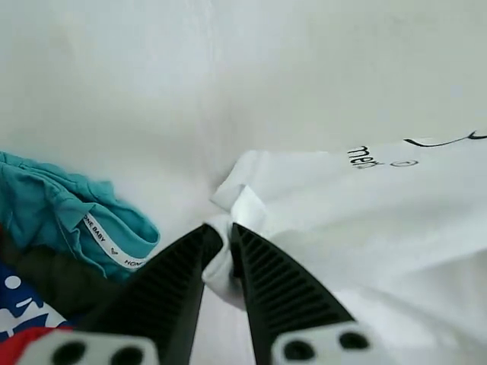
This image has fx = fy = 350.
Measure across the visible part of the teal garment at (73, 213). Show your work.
Actual size ≈ 5.9 cm
Opposite edges: (61, 251), (86, 178)
Size in the image = √((86 - 61)² + (251 - 178)²) = 77 px
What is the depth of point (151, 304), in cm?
8.9
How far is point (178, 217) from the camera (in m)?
0.26
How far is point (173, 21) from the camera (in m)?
0.23
